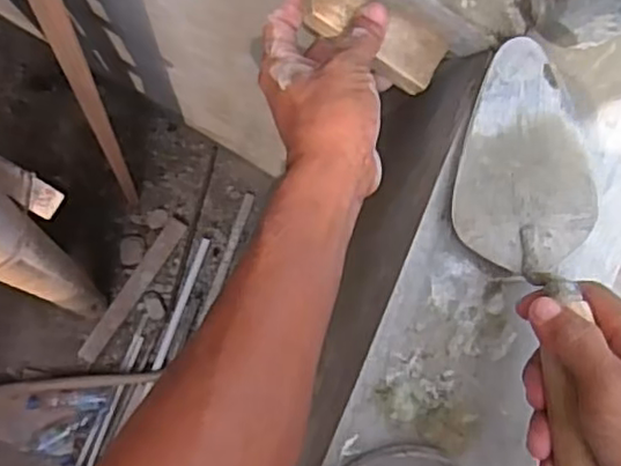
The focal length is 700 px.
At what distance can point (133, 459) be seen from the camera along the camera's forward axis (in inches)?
11.34

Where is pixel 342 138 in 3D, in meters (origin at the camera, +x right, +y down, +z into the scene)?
(0.017, -0.051, 0.375)

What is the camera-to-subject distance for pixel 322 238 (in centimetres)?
36.3

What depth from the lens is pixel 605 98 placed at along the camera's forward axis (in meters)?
0.431

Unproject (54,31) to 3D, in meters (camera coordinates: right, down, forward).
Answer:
(-0.260, -0.205, 0.726)

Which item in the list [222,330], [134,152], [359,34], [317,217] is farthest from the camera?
[134,152]

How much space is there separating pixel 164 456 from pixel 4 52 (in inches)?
68.55

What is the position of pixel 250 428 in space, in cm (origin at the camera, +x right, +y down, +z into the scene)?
(-2.6, 8.5, 30.7)

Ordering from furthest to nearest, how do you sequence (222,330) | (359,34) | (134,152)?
(134,152), (359,34), (222,330)

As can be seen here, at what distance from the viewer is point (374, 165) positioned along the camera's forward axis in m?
0.394

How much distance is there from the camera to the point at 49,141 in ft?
6.055

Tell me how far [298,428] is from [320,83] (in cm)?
18.3

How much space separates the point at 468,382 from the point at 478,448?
4.3cm

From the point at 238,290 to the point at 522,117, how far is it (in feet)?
0.654

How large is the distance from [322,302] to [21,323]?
68.38 inches

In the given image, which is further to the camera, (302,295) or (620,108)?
(620,108)

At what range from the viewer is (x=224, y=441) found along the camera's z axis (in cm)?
30.0

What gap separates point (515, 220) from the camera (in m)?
0.413

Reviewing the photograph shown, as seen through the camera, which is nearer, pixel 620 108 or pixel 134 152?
pixel 620 108

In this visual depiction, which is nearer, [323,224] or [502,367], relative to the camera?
[323,224]

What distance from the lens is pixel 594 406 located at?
0.317 m

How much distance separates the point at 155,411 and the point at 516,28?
301mm

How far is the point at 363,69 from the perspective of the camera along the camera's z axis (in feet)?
1.296
